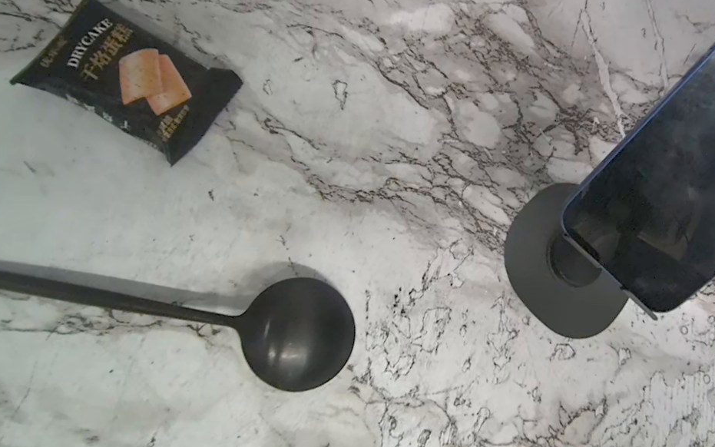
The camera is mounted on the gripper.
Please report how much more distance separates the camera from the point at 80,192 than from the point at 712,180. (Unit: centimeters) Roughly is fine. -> 8
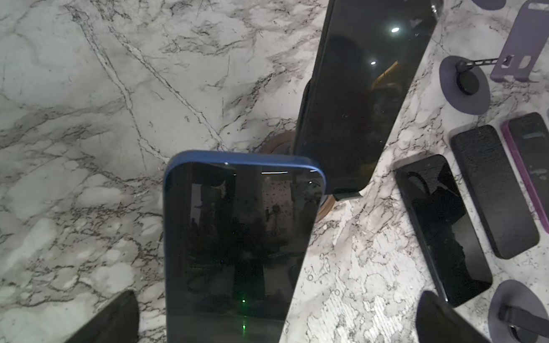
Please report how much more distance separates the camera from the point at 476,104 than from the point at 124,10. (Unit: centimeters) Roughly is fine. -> 10
